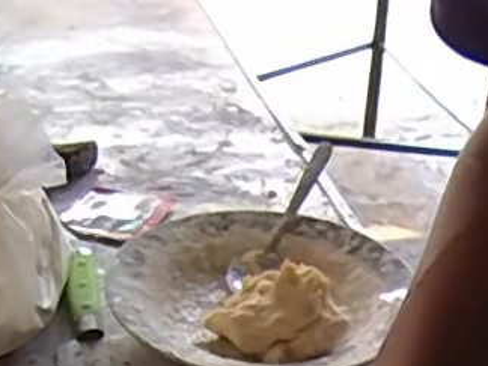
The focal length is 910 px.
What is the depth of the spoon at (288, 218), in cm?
69.1
